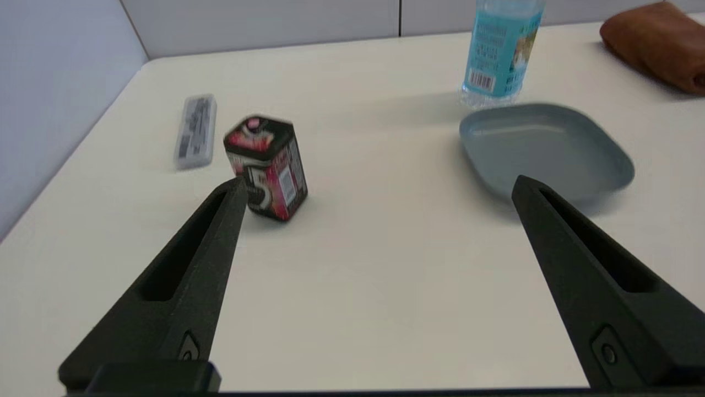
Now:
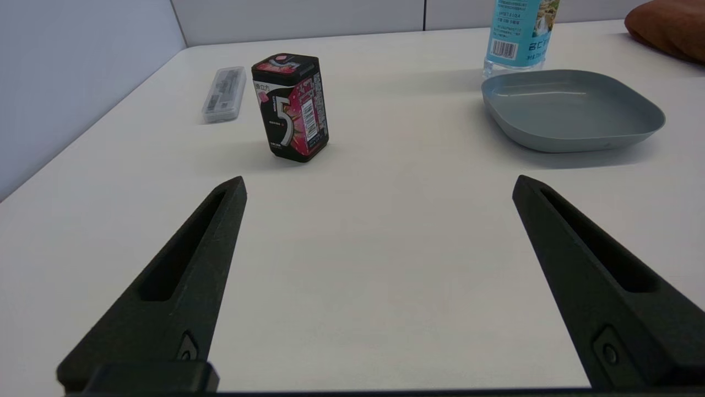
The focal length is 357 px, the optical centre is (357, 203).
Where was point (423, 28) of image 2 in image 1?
[398, 34]
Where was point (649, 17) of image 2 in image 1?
[623, 31]
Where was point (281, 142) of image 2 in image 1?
[259, 205]
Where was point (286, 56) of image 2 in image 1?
[259, 121]
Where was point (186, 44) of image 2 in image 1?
[147, 55]
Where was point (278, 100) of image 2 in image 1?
[254, 173]
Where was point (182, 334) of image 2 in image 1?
on the gripper
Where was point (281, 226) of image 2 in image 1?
[265, 306]
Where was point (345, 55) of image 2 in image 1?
[319, 73]
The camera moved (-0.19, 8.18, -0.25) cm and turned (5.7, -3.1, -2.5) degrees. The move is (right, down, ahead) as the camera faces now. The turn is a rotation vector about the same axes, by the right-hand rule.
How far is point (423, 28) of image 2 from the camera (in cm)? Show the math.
Match in image 1: (398, 34)
Lens distortion: small
With the camera's turn undone = (398, 34) rotated by (-5.7, 3.1, 2.5) degrees = (422, 77)
Disparity in y = 77 - 28 = 49 px
Pixels from centre = 77 - 203 = -126 px
Depth = (focal length * move down - pixels from centre * move ahead) / disparity = (357 * 8.18 - (-126) * (-0.25)) / 49 = (2920.26 - 31.5) / 49 = 2888.76 / 49 = 59.0 cm
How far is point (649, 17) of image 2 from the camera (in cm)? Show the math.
Match in image 1: (623, 31)
Lens distortion: small
With the camera's turn undone = (623, 31) rotated by (-5.7, 3.1, 2.5) degrees = (649, 79)
Disparity in y = 79 - 17 = 62 px
Pixels from centre = 79 - 203 = -124 px
Depth = (focal length * move down - pixels from centre * move ahead) / disparity = (357 * 8.18 - (-124) * (-0.25)) / 62 = (2920.26 - 31) / 62 = 2889.26 / 62 = 46.6 cm
